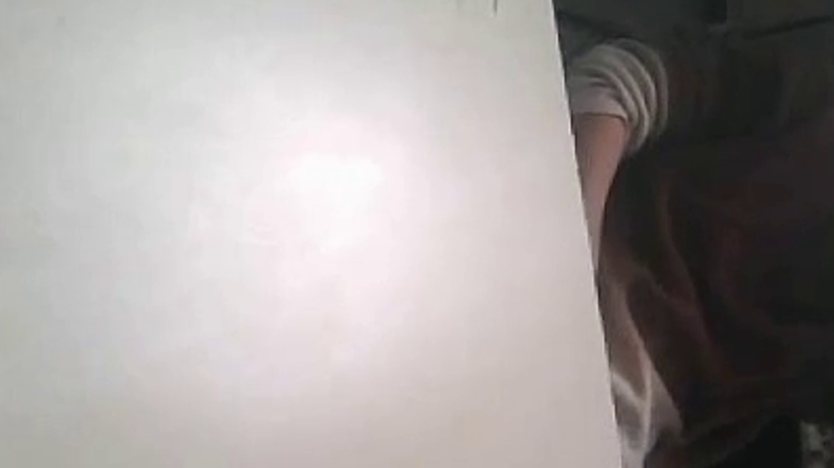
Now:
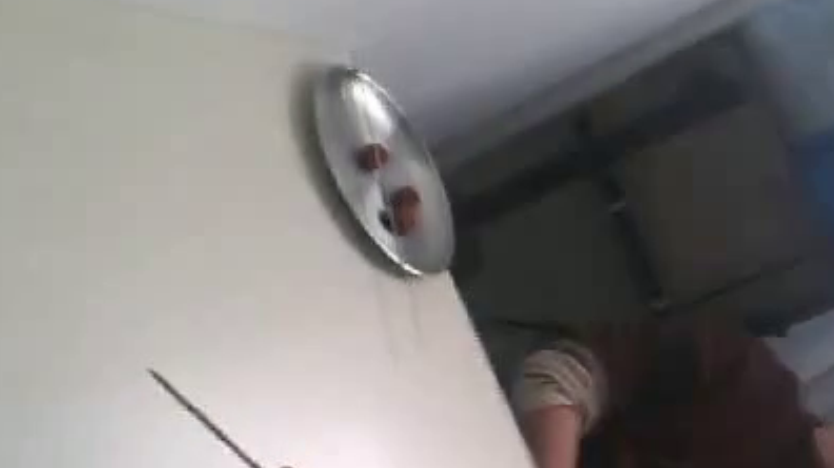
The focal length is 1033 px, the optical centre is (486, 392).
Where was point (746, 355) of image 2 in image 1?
[829, 97]
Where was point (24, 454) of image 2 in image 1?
out of view
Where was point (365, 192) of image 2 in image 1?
out of view
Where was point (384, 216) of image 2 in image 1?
out of view
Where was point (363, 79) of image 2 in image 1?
out of view
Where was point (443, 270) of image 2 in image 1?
out of view
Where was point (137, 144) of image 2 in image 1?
out of view
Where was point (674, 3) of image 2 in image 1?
out of view
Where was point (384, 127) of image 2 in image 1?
out of view
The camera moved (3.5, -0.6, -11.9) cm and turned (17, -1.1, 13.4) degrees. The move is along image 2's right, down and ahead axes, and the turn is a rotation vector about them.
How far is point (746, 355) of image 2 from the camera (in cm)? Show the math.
Match in image 1: (829, 97)
Lens distortion: small
Corrected for the turn = (829, 97) rotated by (-17, 1.1, -13.4) degrees = (794, 338)
Shift in x = 794 - 746 = 48 px
Pixels from centre = 794 - 486 = 308 px
Depth = (focal length · move right - pixels from centre · move ahead) / shift = (1033 · 3.5 - 308 · (-11.9)) / 48 = (3615.5 - (-3665.2)) / 48 = 7280.7 / 48 = 151.7 cm
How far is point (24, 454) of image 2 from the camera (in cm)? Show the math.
Match in image 1: out of view, so can't triangulate
Depth ≈ 50.0 cm
